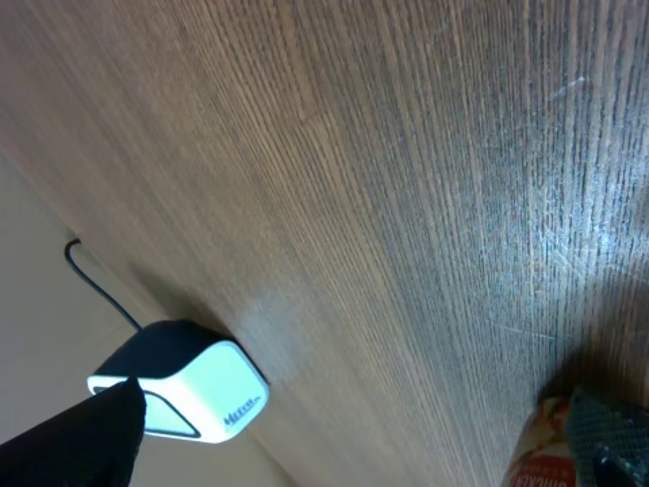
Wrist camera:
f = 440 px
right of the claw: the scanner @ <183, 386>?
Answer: No
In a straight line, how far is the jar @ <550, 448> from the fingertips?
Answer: About 0.084 m.
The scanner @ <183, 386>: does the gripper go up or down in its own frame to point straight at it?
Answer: Go down.
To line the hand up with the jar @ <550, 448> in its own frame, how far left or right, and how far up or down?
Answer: You'd move 0.063 m to the right and 0.047 m down.
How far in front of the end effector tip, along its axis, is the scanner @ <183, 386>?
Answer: Estimated 0.176 m.
